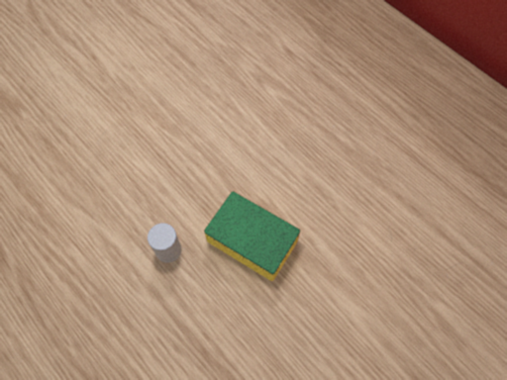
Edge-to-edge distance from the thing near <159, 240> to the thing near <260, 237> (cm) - 3.0 centimeters
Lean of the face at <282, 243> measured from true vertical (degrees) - 90 degrees
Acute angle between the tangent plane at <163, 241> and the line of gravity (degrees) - 89 degrees
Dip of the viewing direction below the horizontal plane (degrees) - 65 degrees
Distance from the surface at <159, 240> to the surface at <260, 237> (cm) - 11.1 centimeters
